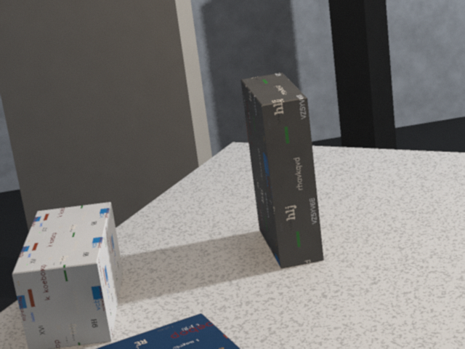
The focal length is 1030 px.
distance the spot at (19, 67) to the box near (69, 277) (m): 1.38
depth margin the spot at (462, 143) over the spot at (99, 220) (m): 2.42
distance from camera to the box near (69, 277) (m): 0.84
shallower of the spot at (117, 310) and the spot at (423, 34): spot at (117, 310)
